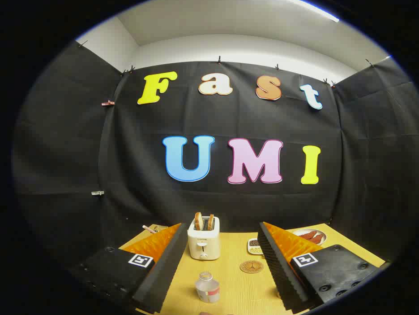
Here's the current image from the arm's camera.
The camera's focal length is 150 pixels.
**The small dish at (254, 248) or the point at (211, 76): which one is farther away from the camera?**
the point at (211, 76)

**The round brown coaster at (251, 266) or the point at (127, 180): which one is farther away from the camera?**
the point at (127, 180)

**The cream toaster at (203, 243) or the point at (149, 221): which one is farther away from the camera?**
the point at (149, 221)

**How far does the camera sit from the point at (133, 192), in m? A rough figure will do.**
around 0.83 m

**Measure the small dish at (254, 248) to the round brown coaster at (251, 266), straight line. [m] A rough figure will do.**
around 0.14 m

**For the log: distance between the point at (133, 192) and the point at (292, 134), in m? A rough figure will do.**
around 1.12 m

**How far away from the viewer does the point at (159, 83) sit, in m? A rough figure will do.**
around 0.91 m

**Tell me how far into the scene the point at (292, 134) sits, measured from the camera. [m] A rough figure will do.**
around 0.85 m

